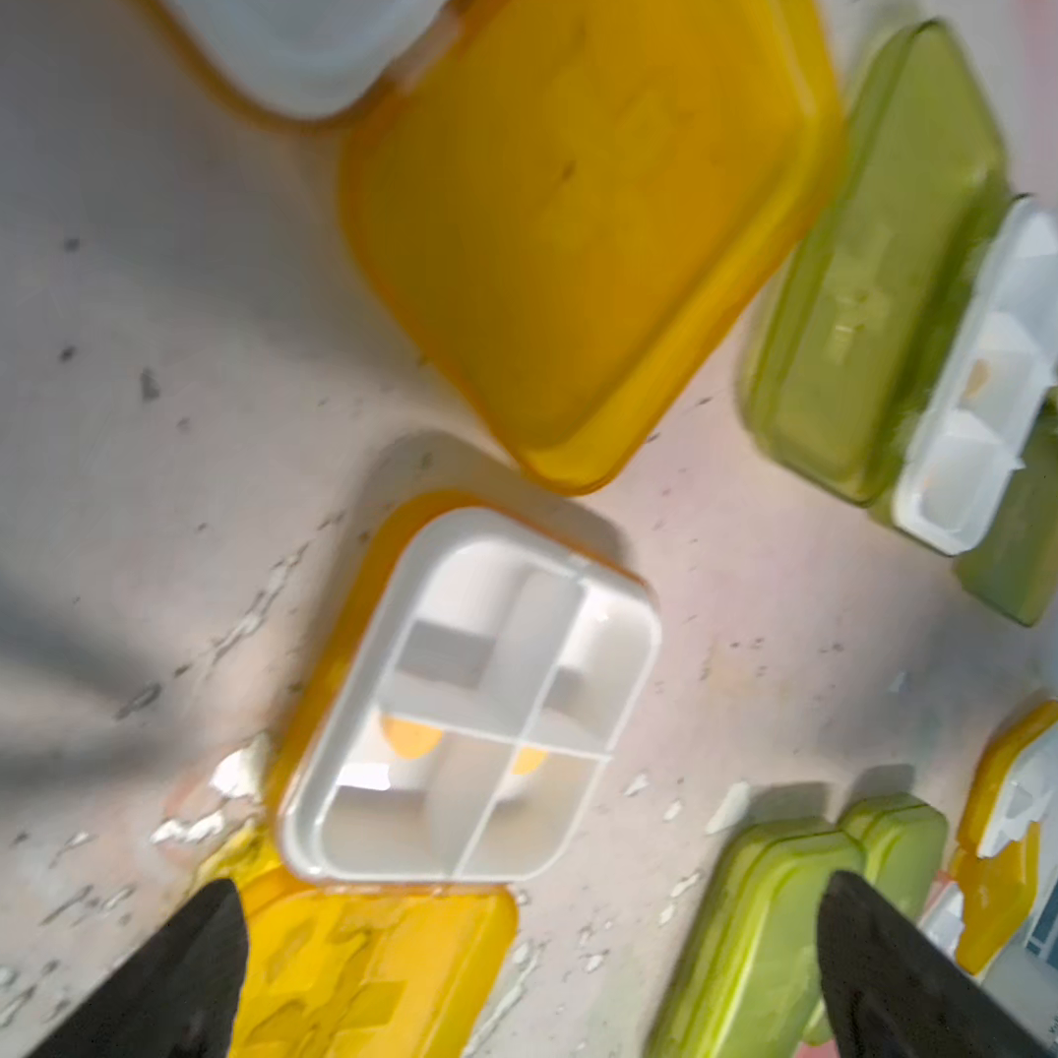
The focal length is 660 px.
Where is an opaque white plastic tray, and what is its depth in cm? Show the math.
Location: (444, 780)
Endpoints: (395, 882), (559, 546)
Size in pixels = √((559 - 395)² + (882 - 546)²) = 374 px
Real size ≈ 7.1 cm
Depth = focal length · real size / size in pixels = 660 · 7.1 / 374 = 12.5 cm
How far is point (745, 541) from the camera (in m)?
0.181
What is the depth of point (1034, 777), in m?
0.367
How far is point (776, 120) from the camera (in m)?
0.140
